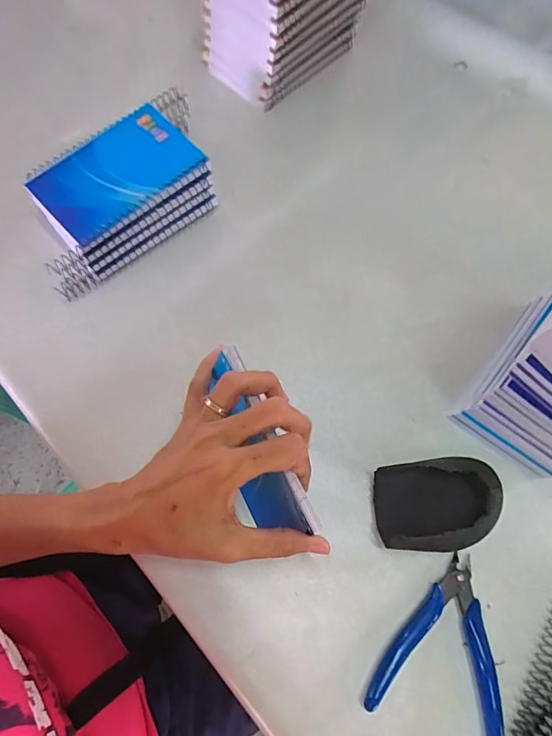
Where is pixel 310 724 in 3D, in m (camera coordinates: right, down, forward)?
(0.022, 0.242, 0.269)

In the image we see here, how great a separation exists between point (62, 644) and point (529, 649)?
1.184 feet

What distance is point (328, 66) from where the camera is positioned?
510 mm

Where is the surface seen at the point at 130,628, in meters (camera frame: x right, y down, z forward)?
(-0.151, 0.269, 0.408)

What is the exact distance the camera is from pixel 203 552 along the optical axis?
0.840 ft

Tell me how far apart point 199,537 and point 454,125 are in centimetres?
44.4

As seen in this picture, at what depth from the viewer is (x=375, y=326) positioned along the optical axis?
0.40 metres

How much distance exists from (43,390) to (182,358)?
116 mm

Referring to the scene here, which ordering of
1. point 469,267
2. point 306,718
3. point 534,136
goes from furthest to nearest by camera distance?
1. point 534,136
2. point 469,267
3. point 306,718

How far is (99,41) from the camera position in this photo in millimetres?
493

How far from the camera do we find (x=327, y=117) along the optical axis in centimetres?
49.0

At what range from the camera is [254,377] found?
28.0 cm

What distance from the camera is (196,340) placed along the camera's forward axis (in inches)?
15.38

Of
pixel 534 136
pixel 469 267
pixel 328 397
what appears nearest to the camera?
pixel 328 397

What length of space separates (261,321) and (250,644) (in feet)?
0.85

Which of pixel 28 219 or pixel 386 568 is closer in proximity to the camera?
pixel 386 568

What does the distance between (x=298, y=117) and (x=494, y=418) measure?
336mm

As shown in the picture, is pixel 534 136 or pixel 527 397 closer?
pixel 527 397

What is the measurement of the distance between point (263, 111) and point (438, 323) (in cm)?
26.9

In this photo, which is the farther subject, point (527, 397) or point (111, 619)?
point (111, 619)

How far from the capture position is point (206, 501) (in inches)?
9.96

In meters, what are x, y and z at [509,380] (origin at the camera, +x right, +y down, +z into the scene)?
(0.152, 0.014, 0.319)

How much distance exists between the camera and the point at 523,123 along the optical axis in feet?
1.67
